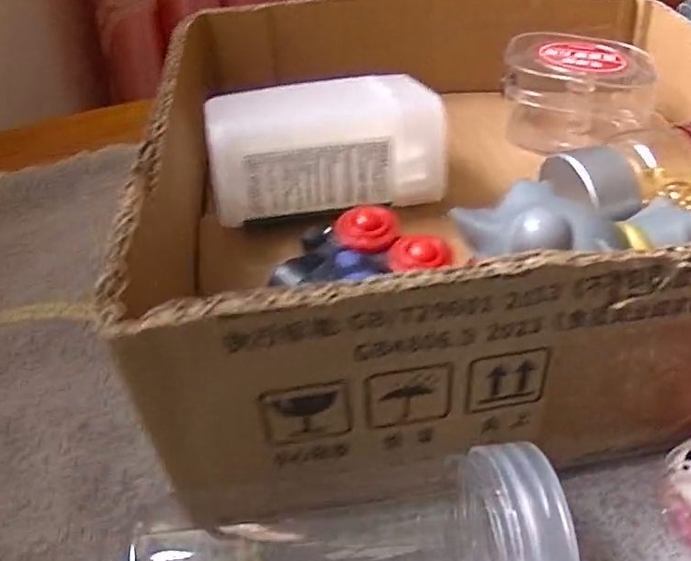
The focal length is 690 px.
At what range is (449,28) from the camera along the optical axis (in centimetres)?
35.1

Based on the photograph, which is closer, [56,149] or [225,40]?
[225,40]

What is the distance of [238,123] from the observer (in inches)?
9.33

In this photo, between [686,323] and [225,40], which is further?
[225,40]

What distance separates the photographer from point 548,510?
0.403 feet

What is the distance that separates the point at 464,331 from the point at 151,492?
0.105 m

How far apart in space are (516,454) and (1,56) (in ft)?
1.643

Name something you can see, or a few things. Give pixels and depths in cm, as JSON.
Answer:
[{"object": "red-lidded tub", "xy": [581, 85], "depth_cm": 28.8}, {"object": "white bottle", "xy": [322, 159], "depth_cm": 23.7}, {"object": "cardboard box", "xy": [553, 362], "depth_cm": 15.8}]

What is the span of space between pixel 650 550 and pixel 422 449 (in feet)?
0.240

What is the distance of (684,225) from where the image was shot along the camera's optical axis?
174 millimetres

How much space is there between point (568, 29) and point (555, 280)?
10.59 inches

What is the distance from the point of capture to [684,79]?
32.4cm

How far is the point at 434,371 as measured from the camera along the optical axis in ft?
0.506

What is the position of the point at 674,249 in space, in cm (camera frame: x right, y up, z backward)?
(7.5, 1.0, -14.6)

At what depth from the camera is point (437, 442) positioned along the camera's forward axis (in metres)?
0.171

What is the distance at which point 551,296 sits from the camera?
14.5cm

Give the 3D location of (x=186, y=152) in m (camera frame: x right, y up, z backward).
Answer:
(-0.060, 0.050, -0.255)

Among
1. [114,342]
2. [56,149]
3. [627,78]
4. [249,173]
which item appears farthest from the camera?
[56,149]
